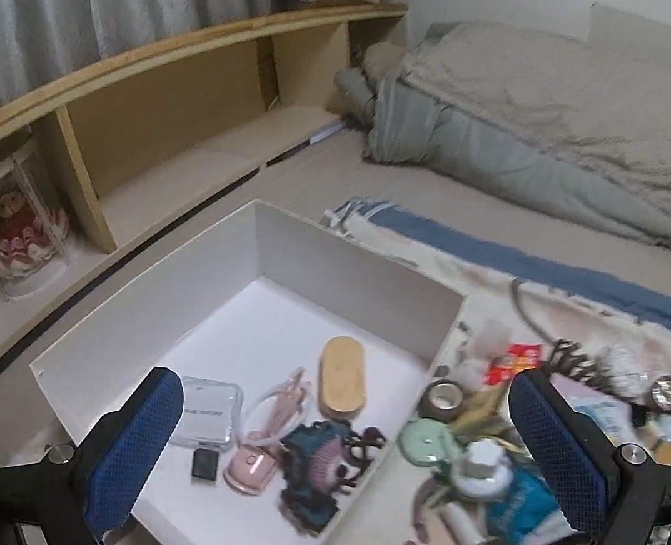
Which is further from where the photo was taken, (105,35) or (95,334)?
(105,35)

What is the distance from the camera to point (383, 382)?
14.13 inches

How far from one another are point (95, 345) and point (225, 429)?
0.473ft

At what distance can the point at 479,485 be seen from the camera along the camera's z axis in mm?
246

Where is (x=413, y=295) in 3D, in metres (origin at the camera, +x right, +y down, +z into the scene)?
(0.073, 0.022, 0.358)

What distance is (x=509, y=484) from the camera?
23.5 centimetres

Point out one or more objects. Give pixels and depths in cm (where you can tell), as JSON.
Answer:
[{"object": "small black square", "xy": [206, 464], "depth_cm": 26.3}, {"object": "ring", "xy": [251, 468]}, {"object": "folded beige-grey quilt", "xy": [595, 130]}, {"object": "clear square case", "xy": [211, 409]}, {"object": "white open box", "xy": [345, 262]}]

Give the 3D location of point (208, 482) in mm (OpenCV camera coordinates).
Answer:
(-99, 164, 255)

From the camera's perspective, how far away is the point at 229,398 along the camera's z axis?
31.6 centimetres

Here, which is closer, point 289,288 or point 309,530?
point 309,530

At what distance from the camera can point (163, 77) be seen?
726 mm

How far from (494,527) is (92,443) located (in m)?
0.280

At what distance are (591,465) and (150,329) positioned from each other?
36.5 cm

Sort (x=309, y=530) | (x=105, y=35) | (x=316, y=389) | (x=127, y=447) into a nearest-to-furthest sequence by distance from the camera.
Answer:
(x=127, y=447)
(x=309, y=530)
(x=316, y=389)
(x=105, y=35)

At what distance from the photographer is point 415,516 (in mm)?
259

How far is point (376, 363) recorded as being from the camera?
0.376 m

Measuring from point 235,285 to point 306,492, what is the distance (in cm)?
24.5

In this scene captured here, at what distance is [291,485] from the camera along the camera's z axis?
0.868ft
